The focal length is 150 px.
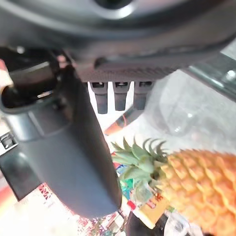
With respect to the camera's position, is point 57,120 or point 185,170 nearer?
point 57,120

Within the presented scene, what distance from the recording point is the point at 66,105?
50 mm

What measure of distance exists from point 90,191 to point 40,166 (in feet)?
0.09

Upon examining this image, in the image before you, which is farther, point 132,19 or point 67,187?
point 67,187

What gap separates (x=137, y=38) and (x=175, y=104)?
38.0 centimetres

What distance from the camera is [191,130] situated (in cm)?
40.5

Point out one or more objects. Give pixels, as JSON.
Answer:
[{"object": "pineapple", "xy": [210, 182]}]

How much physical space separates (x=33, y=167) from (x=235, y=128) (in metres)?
0.39

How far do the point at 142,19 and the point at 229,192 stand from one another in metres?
0.18

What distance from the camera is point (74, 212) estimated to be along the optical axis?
0.274 feet

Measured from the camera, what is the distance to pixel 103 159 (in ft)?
0.23

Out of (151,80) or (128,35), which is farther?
(151,80)

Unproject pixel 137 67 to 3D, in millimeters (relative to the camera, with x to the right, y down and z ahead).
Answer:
(8, -21, 63)

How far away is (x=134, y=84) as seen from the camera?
13.1 cm

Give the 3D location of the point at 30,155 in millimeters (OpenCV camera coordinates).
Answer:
(-34, 14, 55)

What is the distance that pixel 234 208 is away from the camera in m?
0.14

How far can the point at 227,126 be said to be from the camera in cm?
33.3

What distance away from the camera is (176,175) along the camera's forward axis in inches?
7.22
